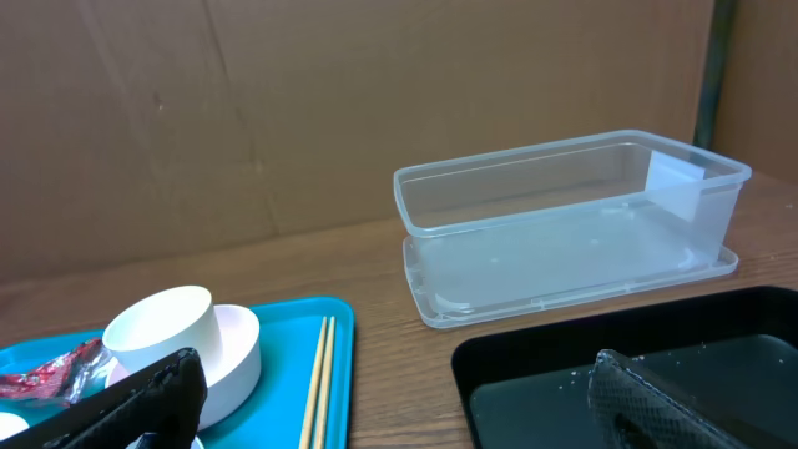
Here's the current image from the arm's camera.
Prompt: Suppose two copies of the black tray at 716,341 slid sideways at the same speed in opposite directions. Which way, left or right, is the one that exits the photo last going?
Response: left

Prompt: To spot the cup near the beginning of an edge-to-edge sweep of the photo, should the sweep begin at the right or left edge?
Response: left

